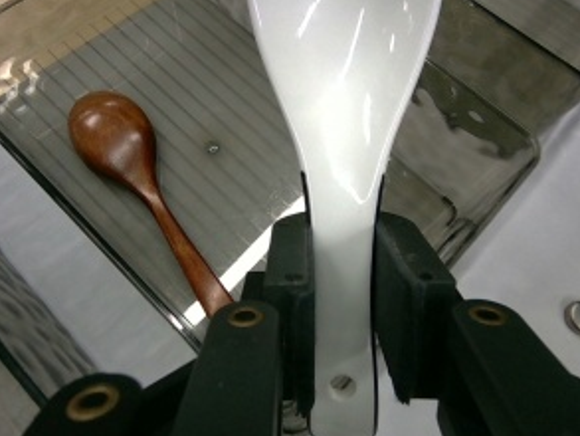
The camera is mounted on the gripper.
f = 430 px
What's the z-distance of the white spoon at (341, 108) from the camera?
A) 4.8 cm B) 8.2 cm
B) 8.2 cm
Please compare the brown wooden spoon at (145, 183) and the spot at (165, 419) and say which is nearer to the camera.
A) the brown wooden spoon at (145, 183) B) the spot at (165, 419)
B) the spot at (165, 419)
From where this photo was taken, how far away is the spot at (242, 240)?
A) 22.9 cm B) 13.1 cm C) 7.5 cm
A) 22.9 cm
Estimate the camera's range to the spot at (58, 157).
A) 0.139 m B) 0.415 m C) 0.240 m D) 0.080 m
C) 0.240 m
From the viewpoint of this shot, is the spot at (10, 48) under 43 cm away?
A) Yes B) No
A) Yes
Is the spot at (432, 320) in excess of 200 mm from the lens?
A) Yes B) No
B) No
